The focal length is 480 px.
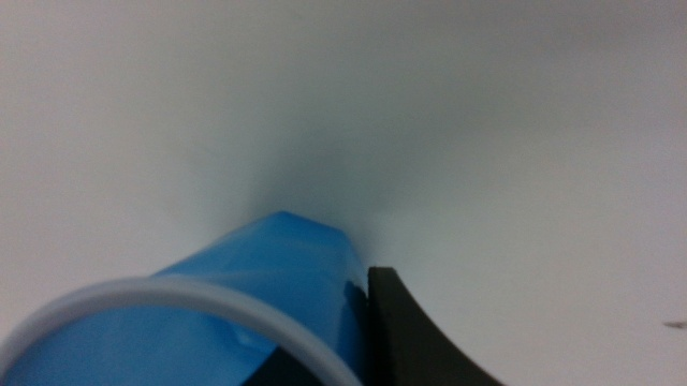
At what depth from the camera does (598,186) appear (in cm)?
13.2

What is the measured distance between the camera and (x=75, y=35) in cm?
14.1

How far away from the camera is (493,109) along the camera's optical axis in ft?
0.432

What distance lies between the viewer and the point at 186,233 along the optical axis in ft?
0.485

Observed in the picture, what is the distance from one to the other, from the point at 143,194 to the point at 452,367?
0.108 meters

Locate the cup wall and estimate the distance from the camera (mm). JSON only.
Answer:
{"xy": [354, 321], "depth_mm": 105}

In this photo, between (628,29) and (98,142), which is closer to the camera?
(628,29)

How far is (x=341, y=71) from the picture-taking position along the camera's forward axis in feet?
0.441

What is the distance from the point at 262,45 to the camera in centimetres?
13.6

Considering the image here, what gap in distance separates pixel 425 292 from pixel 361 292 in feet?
0.087

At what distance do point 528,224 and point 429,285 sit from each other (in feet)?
0.108

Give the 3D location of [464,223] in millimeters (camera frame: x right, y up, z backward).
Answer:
(36, -8, -138)

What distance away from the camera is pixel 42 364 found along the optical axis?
0.156 m

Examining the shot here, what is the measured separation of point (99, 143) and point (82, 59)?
2.4 centimetres

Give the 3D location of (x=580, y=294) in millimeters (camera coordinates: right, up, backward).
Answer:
(69, -28, -139)

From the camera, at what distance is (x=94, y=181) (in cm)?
14.8
